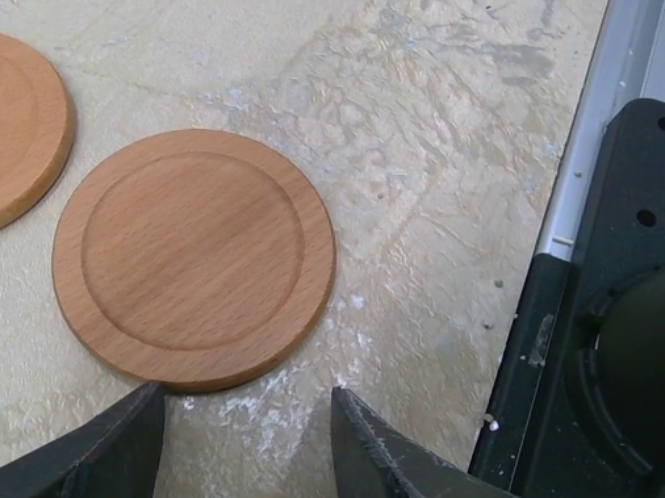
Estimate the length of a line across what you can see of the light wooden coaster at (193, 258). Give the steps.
True size ~ 8.9 cm
Opposite edges: (63, 215), (325, 302)
Size in the image = sqrt((325 - 63)**2 + (302 - 215)**2) = 276 px
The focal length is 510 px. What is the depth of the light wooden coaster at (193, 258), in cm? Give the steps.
Depth = focal length * true size / size in the image = 510 * 8.9 / 276 = 16.4 cm
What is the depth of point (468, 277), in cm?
16.8
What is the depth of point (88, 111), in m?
0.187
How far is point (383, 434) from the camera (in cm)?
10.7
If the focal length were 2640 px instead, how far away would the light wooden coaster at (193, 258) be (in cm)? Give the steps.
Depth = focal length * true size / size in the image = 2640 * 8.9 / 276 = 85.1 cm
